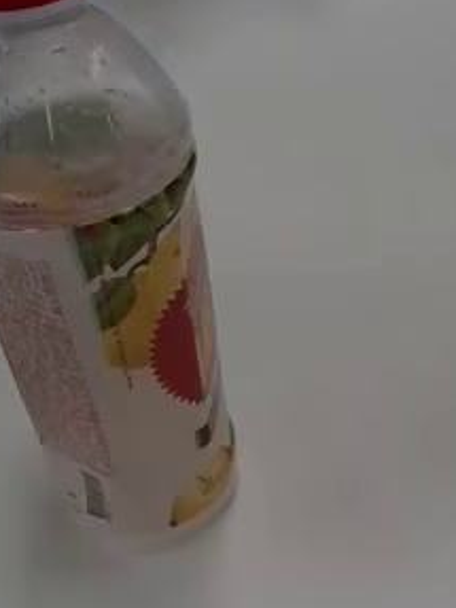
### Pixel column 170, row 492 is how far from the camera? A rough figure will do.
About 27 centimeters from the camera.

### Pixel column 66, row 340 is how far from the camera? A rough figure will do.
About 22 centimeters from the camera.

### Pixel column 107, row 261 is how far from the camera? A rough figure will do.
About 21 centimeters from the camera.

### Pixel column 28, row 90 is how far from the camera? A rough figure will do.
About 19 centimeters from the camera.

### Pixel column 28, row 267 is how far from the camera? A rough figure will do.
About 21 centimeters from the camera.

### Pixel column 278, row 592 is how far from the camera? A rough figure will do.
About 27 centimeters from the camera.

